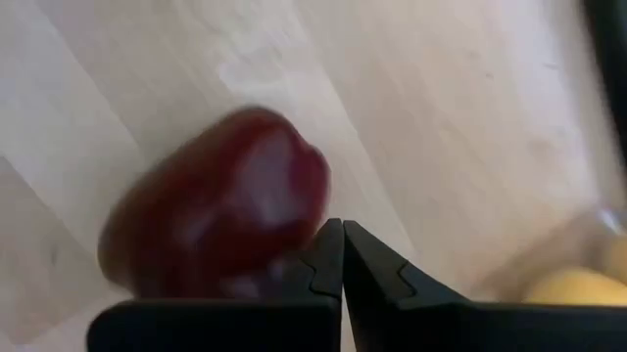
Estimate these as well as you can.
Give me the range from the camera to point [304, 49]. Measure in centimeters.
15.6

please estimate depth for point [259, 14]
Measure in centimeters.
14.9

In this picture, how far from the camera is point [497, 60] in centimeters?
18.2

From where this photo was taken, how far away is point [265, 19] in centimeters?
15.0

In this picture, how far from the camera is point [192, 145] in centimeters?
14.5

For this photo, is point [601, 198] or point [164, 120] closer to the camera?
point [164, 120]

